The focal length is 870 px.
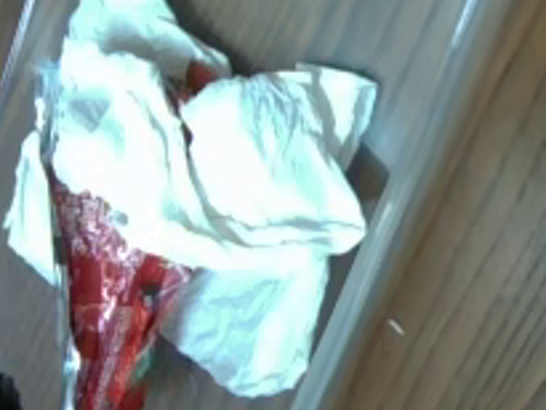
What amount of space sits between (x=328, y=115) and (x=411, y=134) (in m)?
0.03

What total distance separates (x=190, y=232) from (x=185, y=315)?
53 mm

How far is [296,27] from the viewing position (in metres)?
0.28

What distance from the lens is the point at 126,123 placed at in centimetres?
27.5

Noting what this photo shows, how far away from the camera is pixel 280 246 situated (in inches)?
10.41

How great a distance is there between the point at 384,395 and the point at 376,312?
30 mm

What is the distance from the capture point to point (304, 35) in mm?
284

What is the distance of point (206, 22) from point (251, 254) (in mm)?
85

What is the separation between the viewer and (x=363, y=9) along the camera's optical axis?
0.27 m

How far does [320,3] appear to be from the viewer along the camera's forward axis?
0.28m

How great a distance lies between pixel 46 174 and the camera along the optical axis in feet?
0.95

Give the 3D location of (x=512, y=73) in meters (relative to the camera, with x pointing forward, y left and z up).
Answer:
(0.256, -0.074, 0.040)

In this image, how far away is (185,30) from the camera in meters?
0.30

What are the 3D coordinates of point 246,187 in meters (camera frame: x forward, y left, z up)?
(0.266, 0.007, 0.006)

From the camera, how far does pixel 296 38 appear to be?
28.6 centimetres

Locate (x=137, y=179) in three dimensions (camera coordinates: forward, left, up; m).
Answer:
(0.277, 0.040, 0.009)
